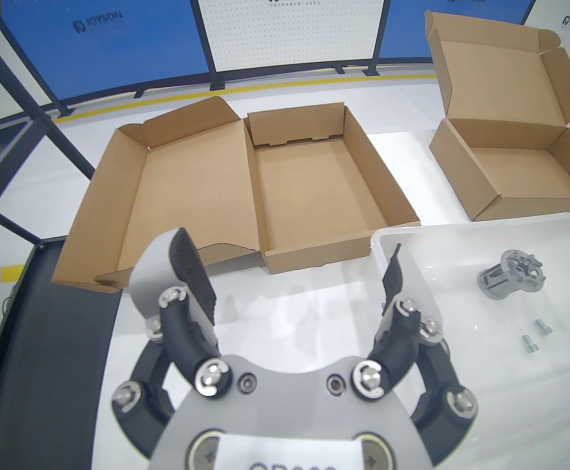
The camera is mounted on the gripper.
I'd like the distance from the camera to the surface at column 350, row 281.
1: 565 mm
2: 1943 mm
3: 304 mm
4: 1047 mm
3
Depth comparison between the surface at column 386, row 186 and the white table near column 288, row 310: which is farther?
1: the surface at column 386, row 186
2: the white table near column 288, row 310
1
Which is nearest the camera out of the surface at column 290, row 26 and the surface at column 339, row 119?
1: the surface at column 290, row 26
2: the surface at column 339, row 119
2
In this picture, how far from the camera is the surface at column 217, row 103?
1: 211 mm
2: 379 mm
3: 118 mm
2
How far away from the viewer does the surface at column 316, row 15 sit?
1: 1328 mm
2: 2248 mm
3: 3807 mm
1
